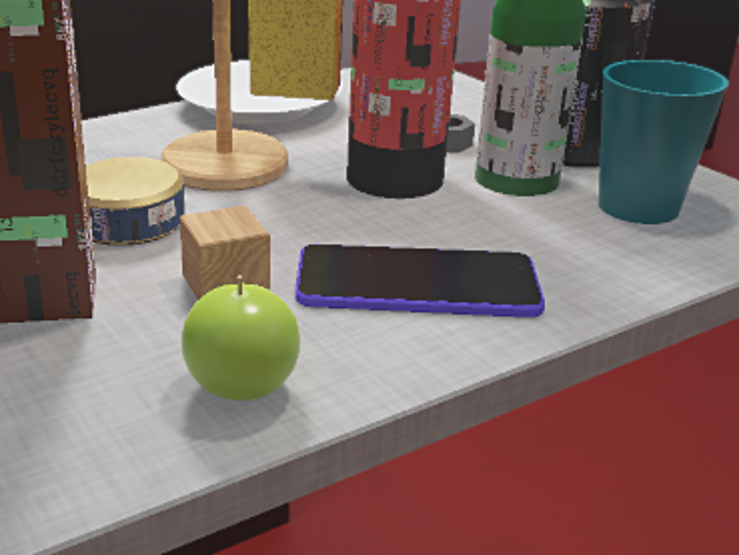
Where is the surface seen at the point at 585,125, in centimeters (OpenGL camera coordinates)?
(16.6, 11.9, -79.3)

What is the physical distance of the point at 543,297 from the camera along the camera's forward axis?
615mm

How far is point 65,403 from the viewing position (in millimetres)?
502

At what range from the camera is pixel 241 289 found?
49.5 cm

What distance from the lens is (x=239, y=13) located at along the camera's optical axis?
1217mm

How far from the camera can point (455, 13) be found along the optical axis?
0.701 meters

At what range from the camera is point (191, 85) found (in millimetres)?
914

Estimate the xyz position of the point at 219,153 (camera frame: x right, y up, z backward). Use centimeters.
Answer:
(-12.1, 10.1, -77.9)

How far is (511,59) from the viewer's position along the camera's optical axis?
2.353ft

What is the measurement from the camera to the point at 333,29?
2.370 feet

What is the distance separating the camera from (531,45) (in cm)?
70.7

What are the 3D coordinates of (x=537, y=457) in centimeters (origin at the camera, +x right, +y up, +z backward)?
(31.0, -33.9, -190.2)
